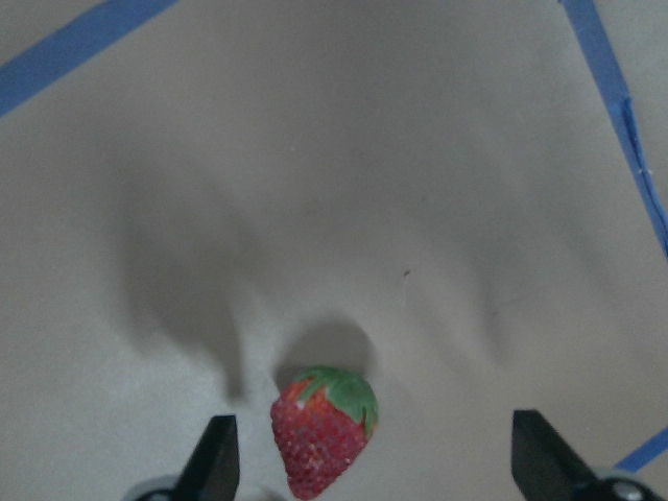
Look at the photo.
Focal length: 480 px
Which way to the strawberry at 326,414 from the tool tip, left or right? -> Left.
